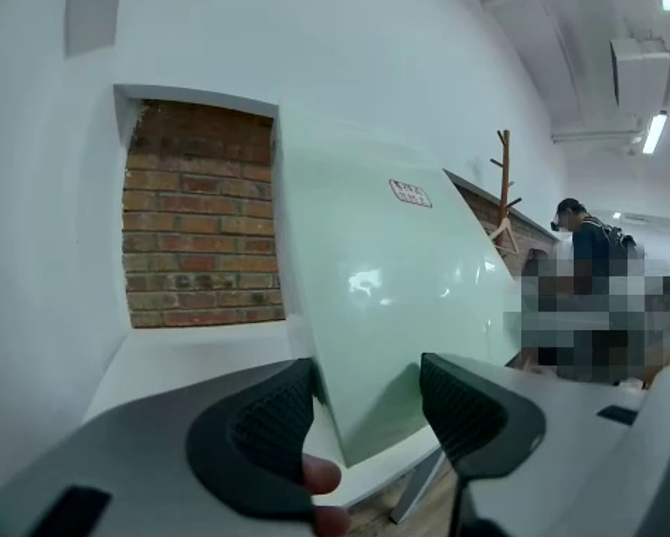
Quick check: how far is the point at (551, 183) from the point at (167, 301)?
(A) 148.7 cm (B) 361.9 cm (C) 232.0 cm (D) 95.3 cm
B

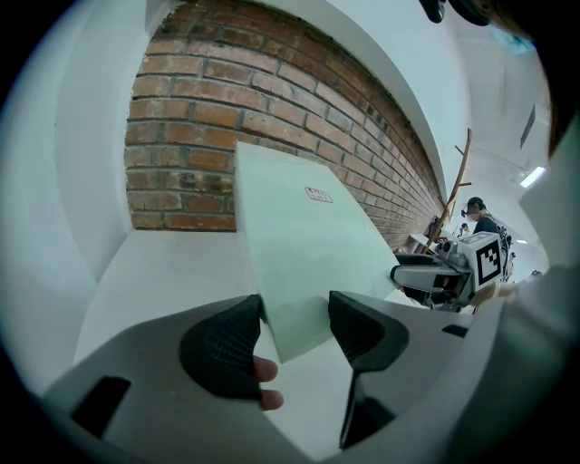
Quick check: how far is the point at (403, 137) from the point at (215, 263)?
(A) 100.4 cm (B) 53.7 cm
A

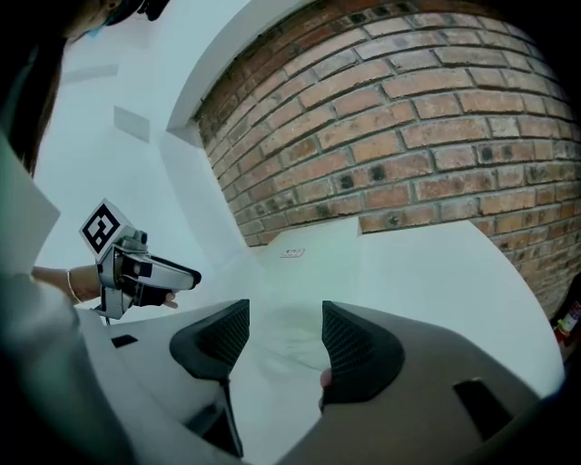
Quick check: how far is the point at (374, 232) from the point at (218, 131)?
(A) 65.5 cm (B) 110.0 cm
A

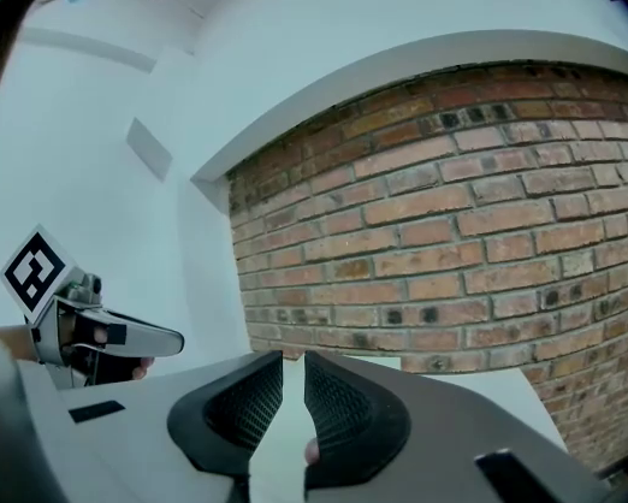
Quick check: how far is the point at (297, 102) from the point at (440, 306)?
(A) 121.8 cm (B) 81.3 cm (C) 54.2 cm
C

